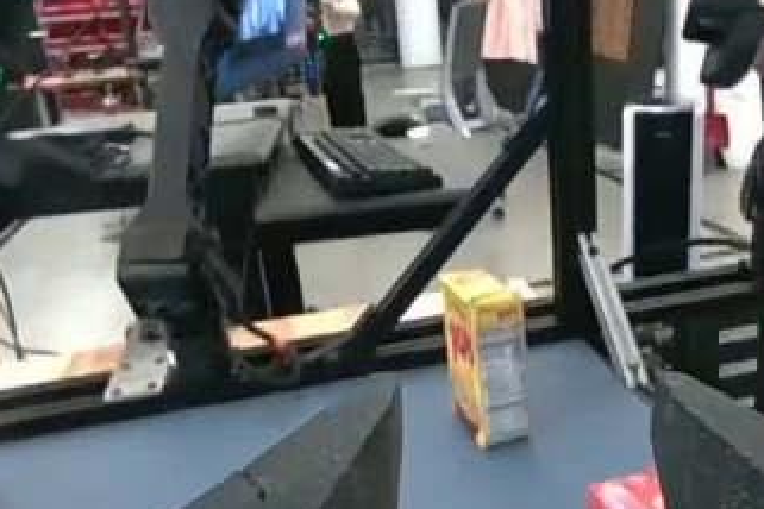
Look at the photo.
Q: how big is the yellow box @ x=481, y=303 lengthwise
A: approx. 13 cm
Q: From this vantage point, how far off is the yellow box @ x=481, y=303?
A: approx. 56 cm
